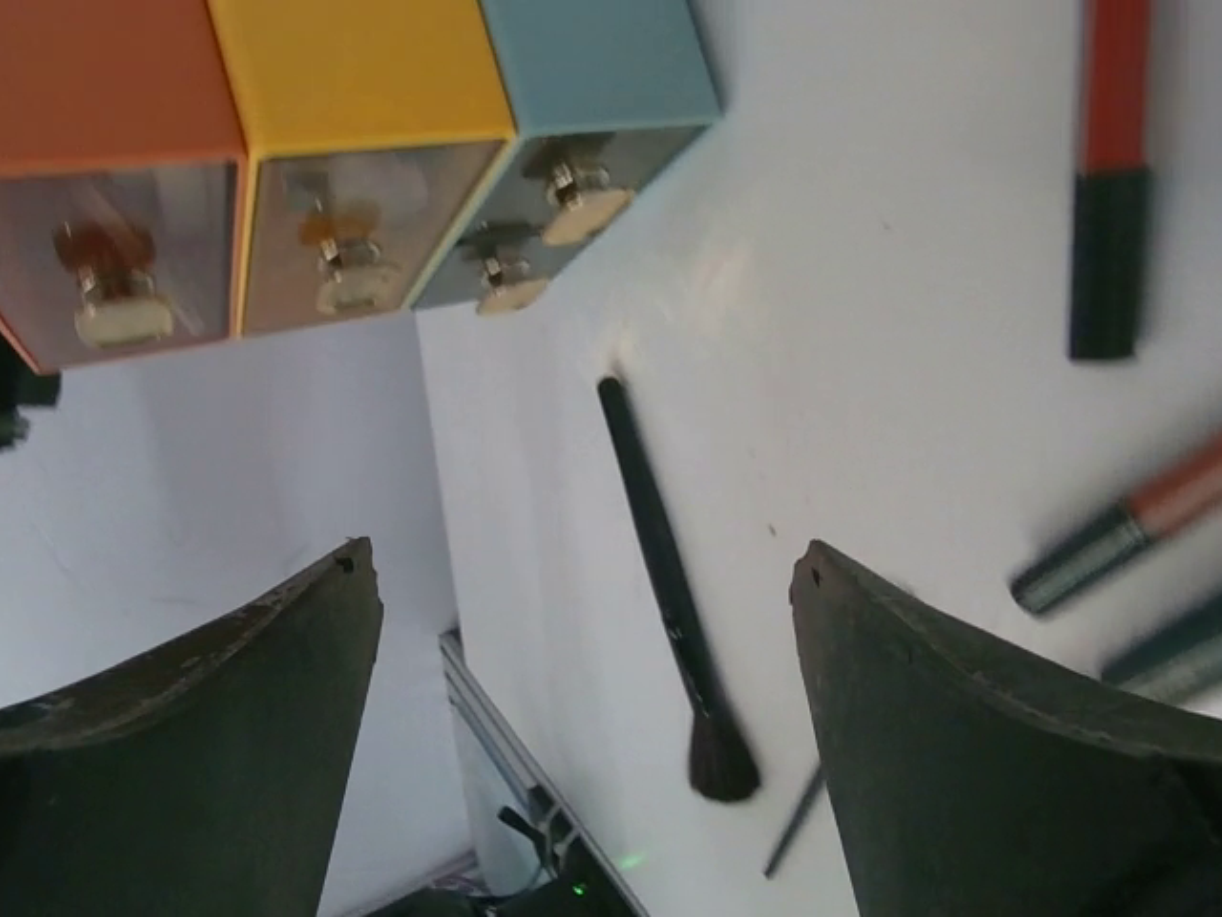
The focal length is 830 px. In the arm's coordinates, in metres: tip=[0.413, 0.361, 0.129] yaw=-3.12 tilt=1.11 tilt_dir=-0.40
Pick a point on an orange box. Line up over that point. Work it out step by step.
Orange box: pixel (50, 115)
Where the gripper would land: (1015, 411)
Gap right in the image: about -0.124 m
Gap up in the image: about 0.065 m
Image right, in the arm's axes = (cos(yaw), sin(yaw)) = (cos(-3.12), sin(-3.12)) = (-1.000, -0.022)
Image up, in the arm's axes = (-sin(yaw), cos(yaw)) = (0.022, -1.000)
Move = gap right * image right + gap up * image up = -0.124 * (-1.000, -0.022) + 0.065 * (0.022, -1.000) = (0.125, -0.062) m
New position = tip + move = (0.413, 0.361) + (0.125, -0.062) = (0.538, 0.299) m
Length of the move = sqrt(0.125^2 + (-0.062)^2) = 0.140 m
Already lined up (within 0.02 m)? 0.140 >= 0.02, so no
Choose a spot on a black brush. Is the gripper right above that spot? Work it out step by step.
Black brush: pixel (726, 778)
Where the gripper would land: (1015, 411)
Gap right in the image: about -0.071 m
Gap up in the image: about -0.202 m
Image right, in the arm's axes = (cos(yaw), sin(yaw)) = (cos(-3.12), sin(-3.12)) = (-1.000, -0.022)
Image up, in the arm's axes = (-sin(yaw), cos(yaw)) = (0.022, -1.000)
Move = gap right * image right + gap up * image up = -0.071 * (-1.000, -0.022) + (-0.202) * (0.022, -1.000) = (0.067, 0.204) m
New position = tip + move = (0.413, 0.361) + (0.067, 0.204) = (0.480, 0.565) m
Length of the move = sqrt(0.067^2 + 0.204^2) = 0.215 m
Lined up (within 0.02 m)? 0.215 >= 0.02, so no
